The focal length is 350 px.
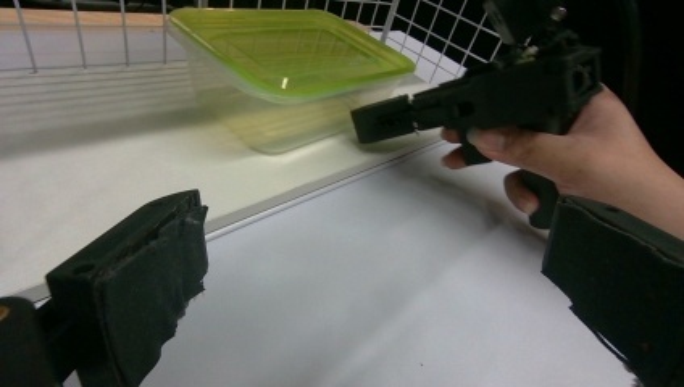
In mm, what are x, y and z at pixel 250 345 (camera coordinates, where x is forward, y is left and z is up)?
(144, 38, -63)

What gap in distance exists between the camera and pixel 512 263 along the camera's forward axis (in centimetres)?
22.9

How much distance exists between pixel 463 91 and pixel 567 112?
2.11 inches

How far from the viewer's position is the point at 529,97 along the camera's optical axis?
0.605 ft

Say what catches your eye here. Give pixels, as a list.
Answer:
- yellow-green lid [291,65]

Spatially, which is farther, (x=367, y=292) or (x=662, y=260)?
(x=367, y=292)

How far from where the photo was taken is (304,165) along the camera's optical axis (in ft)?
0.726

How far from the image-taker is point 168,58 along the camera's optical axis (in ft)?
0.890

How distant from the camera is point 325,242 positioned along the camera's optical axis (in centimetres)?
19.8

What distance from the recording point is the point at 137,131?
20.0 centimetres

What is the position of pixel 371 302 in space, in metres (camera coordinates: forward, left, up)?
(0.177, -0.015, -0.055)

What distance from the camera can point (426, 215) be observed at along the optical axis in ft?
0.792

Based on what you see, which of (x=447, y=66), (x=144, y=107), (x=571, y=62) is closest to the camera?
(x=571, y=62)

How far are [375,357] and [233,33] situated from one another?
0.817 ft

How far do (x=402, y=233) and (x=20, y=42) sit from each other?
28.5cm

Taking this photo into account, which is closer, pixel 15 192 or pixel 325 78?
pixel 15 192

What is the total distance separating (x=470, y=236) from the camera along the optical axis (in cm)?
23.8

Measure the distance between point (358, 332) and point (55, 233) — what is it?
135mm
